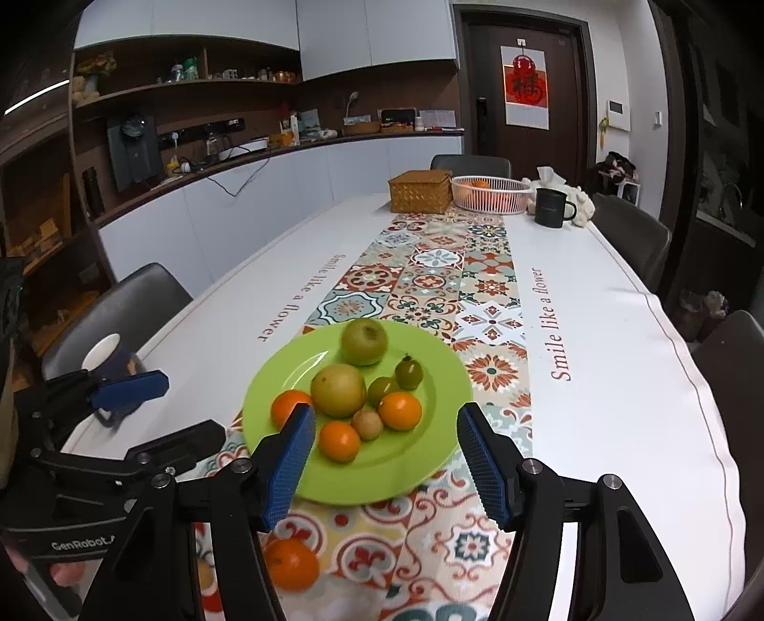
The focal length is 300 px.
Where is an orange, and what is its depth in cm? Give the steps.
Position in the image: (399, 410)
Edge pixels: (377, 411), (421, 411)
Size in the image = 421 - 377 = 44 px
Physical size ≈ 3.6 cm
Distance from the camera = focal length * physical size / size in the image = 300 * 3.6 / 44 = 24.5 cm
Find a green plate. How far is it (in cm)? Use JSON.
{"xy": [391, 464], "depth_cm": 21.4}
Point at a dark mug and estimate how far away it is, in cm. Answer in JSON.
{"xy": [550, 201], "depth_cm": 62.8}
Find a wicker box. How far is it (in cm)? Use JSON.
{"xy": [415, 190], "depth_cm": 74.7}
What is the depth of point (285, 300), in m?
0.459
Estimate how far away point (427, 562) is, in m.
0.158
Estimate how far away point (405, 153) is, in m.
1.611
